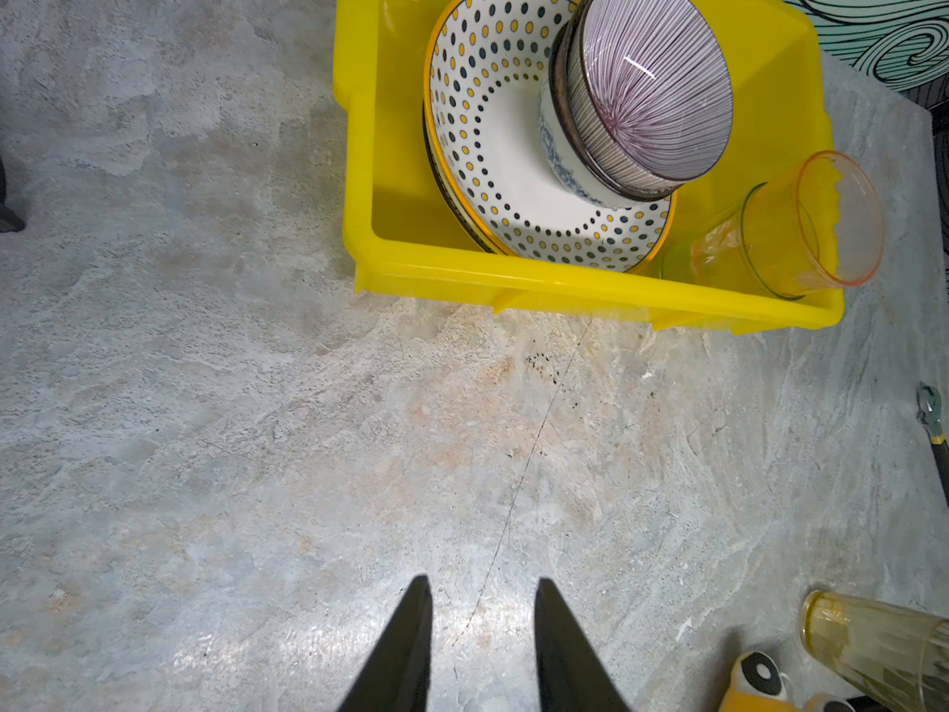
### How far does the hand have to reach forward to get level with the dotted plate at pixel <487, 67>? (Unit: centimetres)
28.1 cm

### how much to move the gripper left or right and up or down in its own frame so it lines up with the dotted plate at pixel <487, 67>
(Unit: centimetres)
right 0.9 cm; up 13.8 cm

